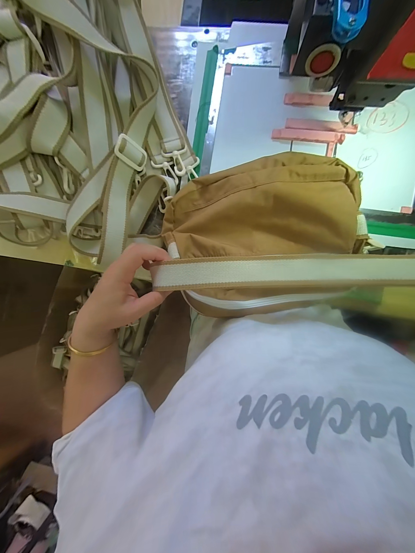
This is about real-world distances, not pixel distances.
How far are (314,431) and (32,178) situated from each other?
1.558 feet

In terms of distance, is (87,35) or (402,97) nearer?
(87,35)

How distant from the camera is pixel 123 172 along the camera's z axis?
1.002 feet

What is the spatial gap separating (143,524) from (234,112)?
514 millimetres

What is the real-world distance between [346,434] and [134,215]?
381 mm

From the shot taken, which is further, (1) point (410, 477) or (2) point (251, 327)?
(2) point (251, 327)

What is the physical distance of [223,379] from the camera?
19.4 cm

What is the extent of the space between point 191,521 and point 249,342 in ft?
0.45

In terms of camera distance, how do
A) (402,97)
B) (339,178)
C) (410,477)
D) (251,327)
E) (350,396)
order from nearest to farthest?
(410,477)
(350,396)
(251,327)
(339,178)
(402,97)

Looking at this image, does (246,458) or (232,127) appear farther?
(232,127)

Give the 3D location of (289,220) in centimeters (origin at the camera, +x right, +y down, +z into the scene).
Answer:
(11.6, -8.0, 27.2)

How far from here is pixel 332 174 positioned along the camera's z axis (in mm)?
259

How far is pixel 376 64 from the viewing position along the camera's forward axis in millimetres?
175

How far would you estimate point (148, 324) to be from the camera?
2.682 feet

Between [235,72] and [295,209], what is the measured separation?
0.28m

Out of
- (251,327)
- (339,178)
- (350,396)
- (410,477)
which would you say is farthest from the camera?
(339,178)

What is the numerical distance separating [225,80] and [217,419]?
497 mm

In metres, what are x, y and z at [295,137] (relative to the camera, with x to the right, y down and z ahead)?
(0.148, -0.232, 0.320)

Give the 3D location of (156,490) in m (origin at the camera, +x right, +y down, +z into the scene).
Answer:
(-0.040, 0.168, 0.150)

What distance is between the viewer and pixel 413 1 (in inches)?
5.35

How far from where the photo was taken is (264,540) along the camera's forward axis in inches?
4.49

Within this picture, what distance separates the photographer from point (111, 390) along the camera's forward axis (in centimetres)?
27.7

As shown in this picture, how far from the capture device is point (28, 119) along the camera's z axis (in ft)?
0.85
